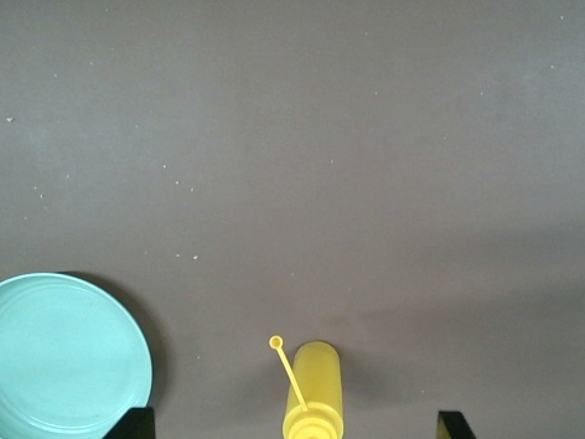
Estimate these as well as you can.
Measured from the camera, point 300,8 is 0.466 metres away.
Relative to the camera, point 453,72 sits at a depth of 0.460 metres.
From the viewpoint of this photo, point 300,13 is 0.466 metres away.
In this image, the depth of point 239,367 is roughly 0.506 metres.
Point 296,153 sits 0.479 metres from the camera.
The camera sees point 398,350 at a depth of 0.490 metres.
